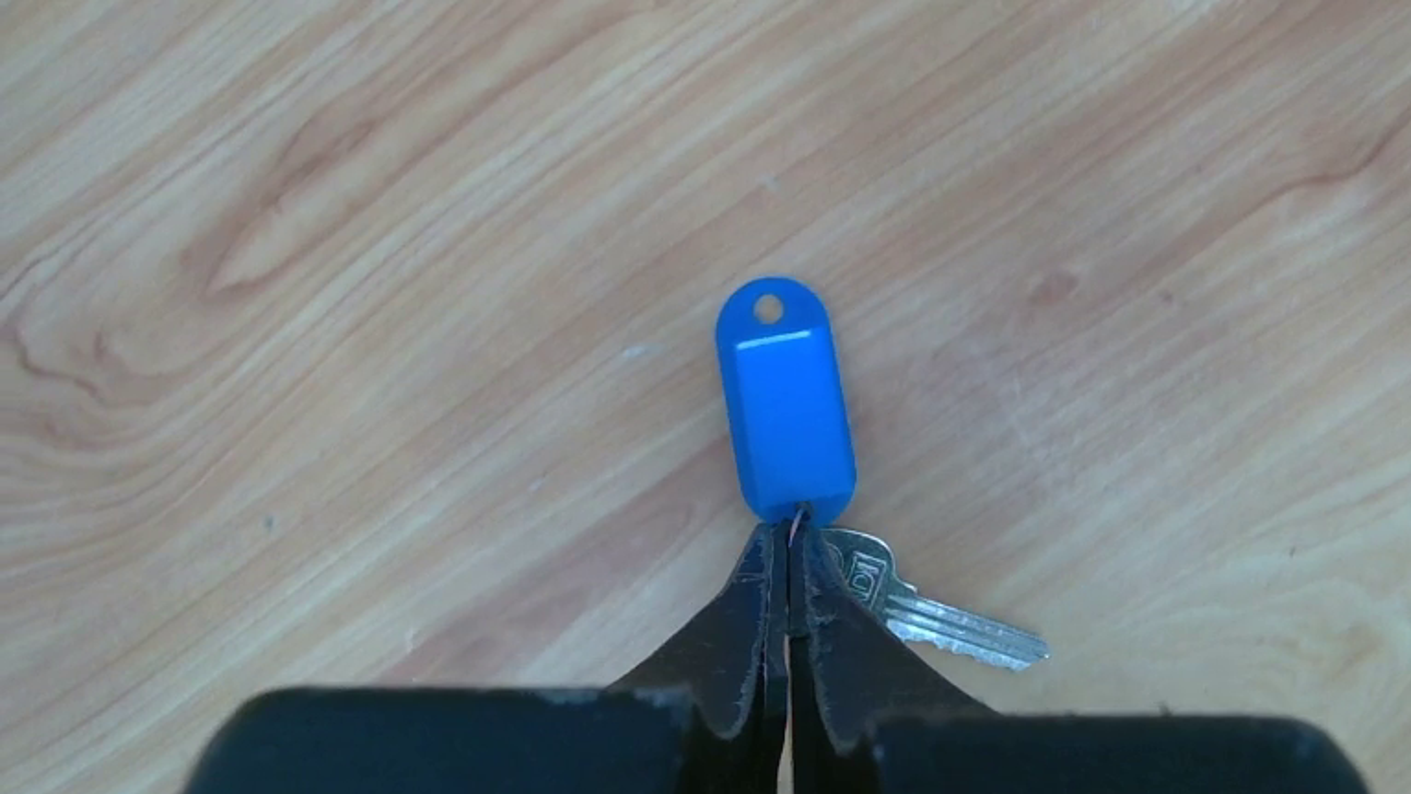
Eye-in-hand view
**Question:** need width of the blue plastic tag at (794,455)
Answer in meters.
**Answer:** 0.021

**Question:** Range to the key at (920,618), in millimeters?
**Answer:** 154

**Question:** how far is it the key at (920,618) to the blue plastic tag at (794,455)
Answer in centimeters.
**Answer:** 4.1

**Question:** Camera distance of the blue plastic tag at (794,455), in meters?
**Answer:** 0.144

